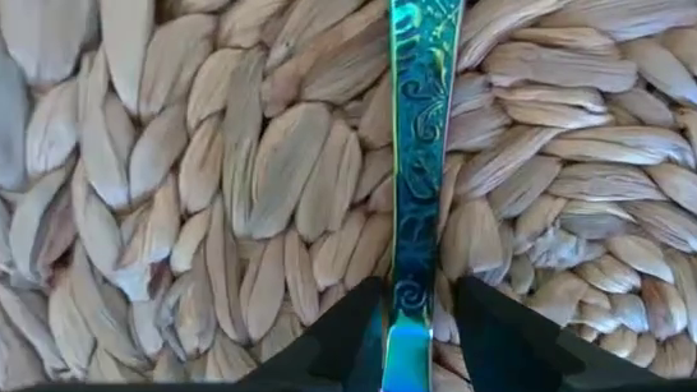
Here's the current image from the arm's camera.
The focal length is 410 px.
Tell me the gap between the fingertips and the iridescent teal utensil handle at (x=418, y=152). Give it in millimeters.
39
